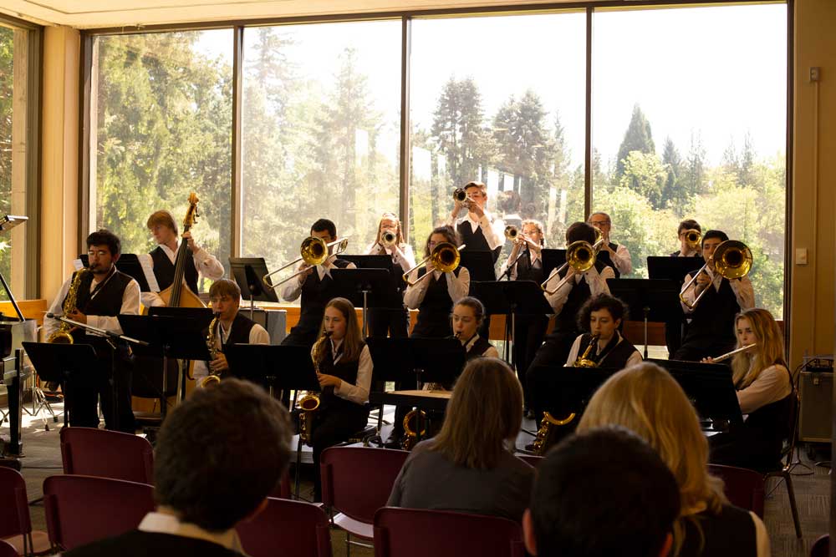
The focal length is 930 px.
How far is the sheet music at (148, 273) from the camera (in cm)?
757.4
